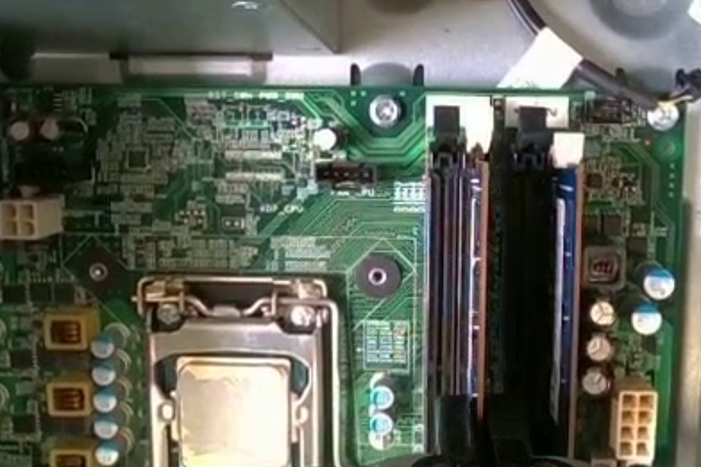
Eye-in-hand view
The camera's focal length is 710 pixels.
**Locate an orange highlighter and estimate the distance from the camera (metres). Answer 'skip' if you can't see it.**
skip

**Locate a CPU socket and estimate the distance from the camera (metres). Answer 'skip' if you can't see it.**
(231, 403), 0.19 meters

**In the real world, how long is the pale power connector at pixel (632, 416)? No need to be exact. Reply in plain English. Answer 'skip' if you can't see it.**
My estimate is 0.02 meters.

